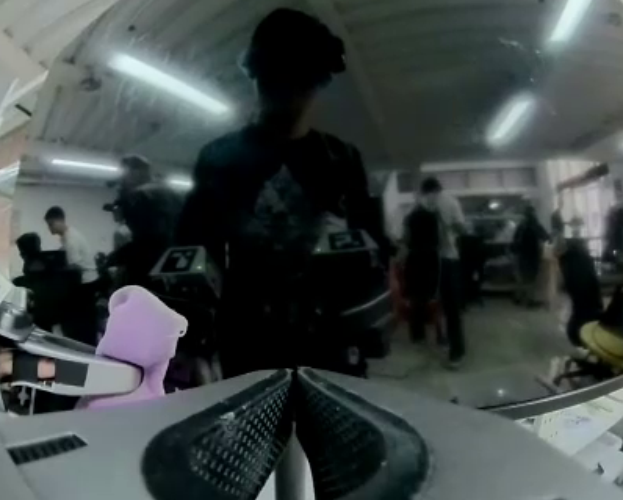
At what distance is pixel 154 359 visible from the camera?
0.509 feet

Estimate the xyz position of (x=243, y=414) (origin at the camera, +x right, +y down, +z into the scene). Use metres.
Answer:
(-0.023, 0.057, 0.069)

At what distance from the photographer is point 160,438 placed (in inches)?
1.91

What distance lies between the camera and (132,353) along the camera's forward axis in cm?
15.3

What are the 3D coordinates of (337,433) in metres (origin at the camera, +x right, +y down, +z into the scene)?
(0.011, 0.070, 0.077)

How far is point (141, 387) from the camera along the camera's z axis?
154 mm

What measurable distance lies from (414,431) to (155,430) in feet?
0.254

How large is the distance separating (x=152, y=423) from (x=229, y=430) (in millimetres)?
25

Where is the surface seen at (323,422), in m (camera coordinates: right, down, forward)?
(0.006, 0.071, 0.084)

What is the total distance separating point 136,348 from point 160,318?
0.109 ft

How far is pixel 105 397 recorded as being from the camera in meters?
0.130

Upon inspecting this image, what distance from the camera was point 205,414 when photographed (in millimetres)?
63

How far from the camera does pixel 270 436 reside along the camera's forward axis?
0.268ft

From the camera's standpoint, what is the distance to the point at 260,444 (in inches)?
3.00

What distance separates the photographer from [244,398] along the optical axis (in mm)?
75
